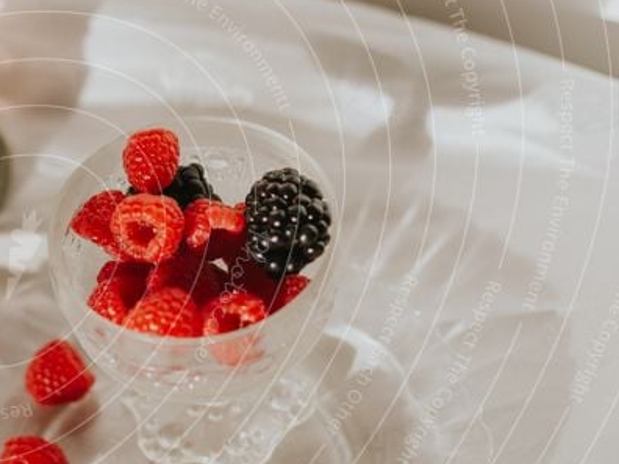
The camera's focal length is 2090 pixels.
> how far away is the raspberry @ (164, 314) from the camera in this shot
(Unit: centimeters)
60.3 centimeters.
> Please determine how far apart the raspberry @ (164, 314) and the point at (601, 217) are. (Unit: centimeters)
16.2 centimeters.
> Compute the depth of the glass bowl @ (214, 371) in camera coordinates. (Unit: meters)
0.616 meters.
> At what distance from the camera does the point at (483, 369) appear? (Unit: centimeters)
65.6 centimeters.
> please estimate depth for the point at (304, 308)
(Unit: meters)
0.612 meters.
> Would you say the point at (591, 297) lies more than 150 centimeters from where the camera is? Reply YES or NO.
NO.
